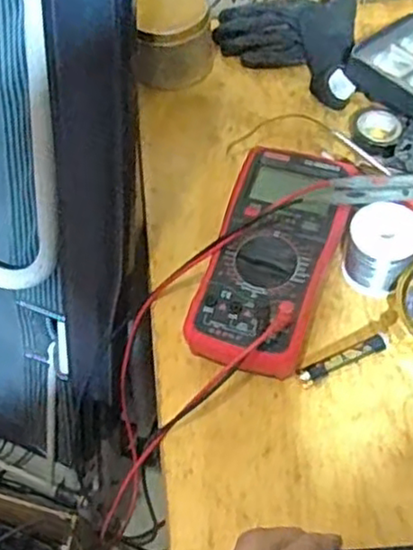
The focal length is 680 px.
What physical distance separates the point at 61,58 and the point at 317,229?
0.217 metres

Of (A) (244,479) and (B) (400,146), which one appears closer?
(A) (244,479)

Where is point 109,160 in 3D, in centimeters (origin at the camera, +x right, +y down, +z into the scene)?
(-6.6, -7.7, 46.8)

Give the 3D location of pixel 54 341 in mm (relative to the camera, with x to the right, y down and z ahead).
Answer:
(-149, 65, 661)

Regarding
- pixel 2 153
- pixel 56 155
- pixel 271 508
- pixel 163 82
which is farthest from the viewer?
pixel 163 82

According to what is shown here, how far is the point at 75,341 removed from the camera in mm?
606

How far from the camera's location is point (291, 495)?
1.478 feet

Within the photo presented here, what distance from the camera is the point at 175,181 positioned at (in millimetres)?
622

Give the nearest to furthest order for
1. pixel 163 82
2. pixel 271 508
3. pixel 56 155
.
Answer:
pixel 271 508 < pixel 56 155 < pixel 163 82

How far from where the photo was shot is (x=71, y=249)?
1.783 ft

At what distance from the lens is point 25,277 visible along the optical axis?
58.1cm

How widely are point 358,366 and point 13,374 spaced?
1.261ft

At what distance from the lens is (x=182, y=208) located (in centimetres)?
60.3

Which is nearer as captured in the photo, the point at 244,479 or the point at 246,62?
the point at 244,479

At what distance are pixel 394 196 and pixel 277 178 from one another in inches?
3.65

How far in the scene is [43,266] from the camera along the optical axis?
1.868 ft

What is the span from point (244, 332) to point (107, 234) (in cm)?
12.6

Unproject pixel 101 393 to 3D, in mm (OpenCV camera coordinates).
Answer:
(-99, 111, 628)

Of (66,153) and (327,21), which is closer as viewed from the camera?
(66,153)

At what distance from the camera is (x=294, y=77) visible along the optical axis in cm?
68.5

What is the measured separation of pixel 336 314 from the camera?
531 millimetres

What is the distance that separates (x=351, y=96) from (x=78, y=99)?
1.002 ft

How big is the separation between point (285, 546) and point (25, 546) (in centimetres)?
59.5
